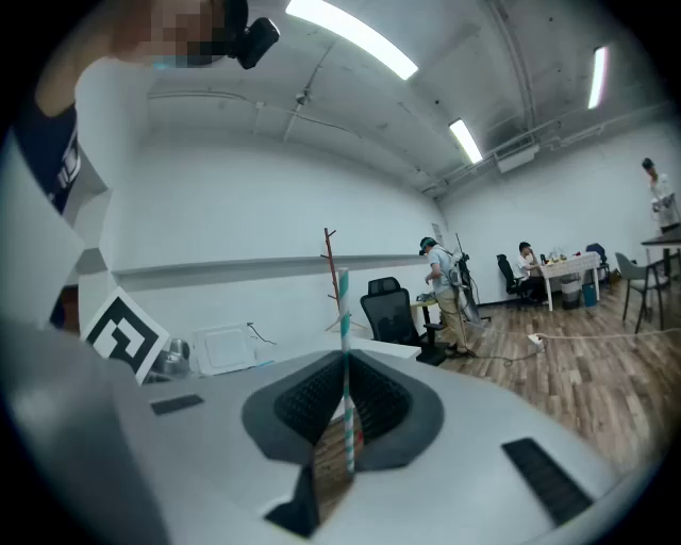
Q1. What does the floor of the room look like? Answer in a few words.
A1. Brown wood-look planks

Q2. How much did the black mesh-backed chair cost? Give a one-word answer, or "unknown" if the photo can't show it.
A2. Unknown

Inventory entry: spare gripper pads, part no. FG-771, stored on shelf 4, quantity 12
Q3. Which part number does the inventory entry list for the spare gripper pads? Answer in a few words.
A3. Part no. FG-771

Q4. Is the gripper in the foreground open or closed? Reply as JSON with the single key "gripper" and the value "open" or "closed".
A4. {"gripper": "closed"}

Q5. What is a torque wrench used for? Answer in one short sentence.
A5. It tightens a nut or bolt to a specific torque.

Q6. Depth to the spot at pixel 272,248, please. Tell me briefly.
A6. Roughly 1.35 m from the viewpoint.

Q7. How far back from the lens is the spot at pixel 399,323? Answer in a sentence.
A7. It's roughly 1.48 m from the lens.

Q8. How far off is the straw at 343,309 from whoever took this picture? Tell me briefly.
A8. Close to 0.11 m.

